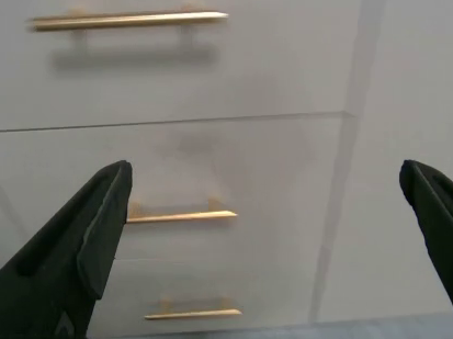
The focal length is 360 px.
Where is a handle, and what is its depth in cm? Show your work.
Pixel: (181, 18)
Opposite edges: (29, 24), (227, 14)
Size in the image = sqrt((227 - 29)**2 + (24 - 14)**2) = 198 px
Actual size ~ 15.2 cm
Depth = focal length * actual size / size in the image = 360 * 15.2 / 198 = 27.6 cm
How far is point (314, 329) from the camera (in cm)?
71.8
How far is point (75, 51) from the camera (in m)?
0.304
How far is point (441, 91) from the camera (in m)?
0.368
